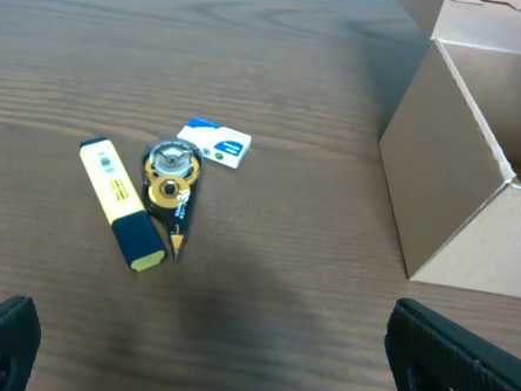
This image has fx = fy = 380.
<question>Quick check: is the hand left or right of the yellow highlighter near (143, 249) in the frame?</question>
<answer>right</answer>
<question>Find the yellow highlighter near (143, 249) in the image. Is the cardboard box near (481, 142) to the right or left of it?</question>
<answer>right</answer>
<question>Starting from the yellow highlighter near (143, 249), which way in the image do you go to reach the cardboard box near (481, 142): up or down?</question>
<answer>up</answer>
